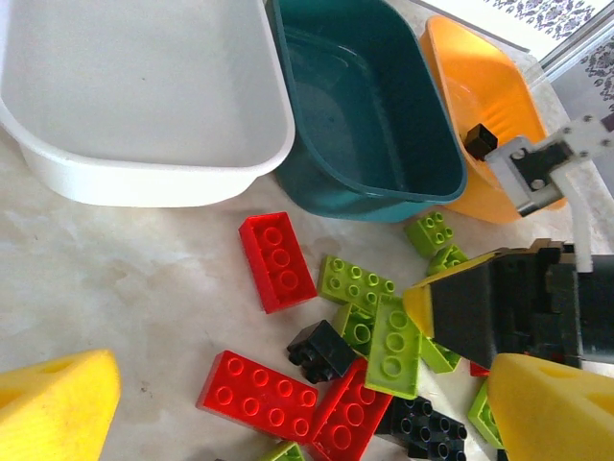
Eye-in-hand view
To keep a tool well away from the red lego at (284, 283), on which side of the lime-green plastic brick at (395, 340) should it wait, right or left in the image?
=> right
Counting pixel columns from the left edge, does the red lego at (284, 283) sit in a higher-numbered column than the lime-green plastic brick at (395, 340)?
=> no
